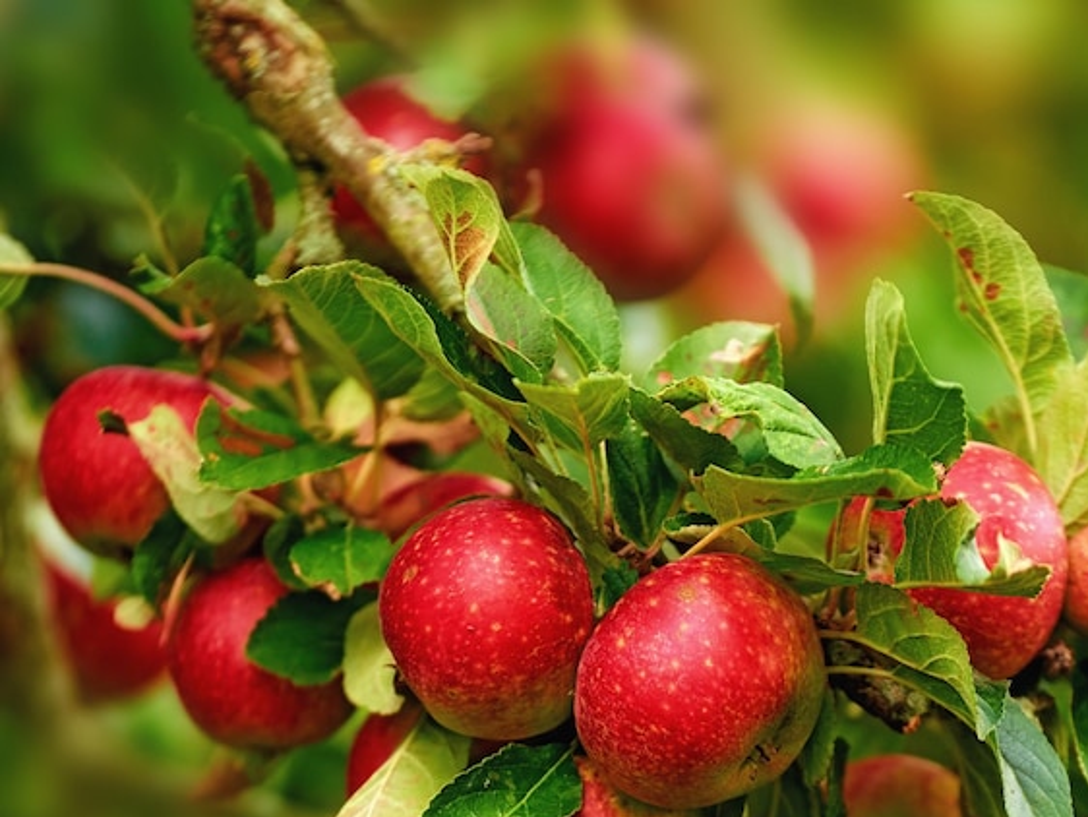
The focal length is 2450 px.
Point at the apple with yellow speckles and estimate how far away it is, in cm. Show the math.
Pixel: (699, 682)
Endpoints: (614, 785), (783, 581)
Span in pixels = √((783 − 614)² + (785 − 581)²) = 265 px
Real span ≈ 5.7 cm
Distance = focal length × real span ÷ span in pixels = 2450 × 5.7 ÷ 265 = 52.7 cm
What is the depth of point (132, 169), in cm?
64.5
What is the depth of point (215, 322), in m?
0.619
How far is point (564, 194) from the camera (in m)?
0.809
